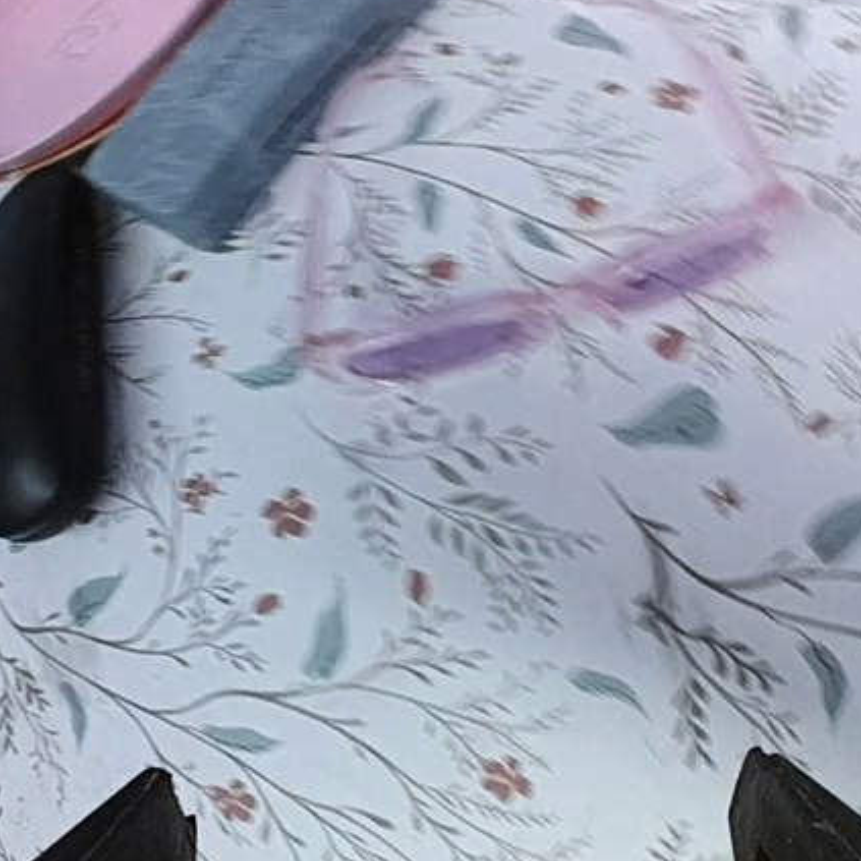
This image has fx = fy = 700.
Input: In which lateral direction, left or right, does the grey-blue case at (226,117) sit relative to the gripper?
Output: left
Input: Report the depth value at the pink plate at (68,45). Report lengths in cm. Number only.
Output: 28.5
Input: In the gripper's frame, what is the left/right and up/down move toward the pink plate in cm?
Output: left: 20.4, up: 16.2
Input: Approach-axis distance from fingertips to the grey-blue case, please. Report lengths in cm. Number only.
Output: 18.6
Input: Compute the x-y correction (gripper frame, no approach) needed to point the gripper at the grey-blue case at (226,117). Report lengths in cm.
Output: left: 8.1, up: 10.3
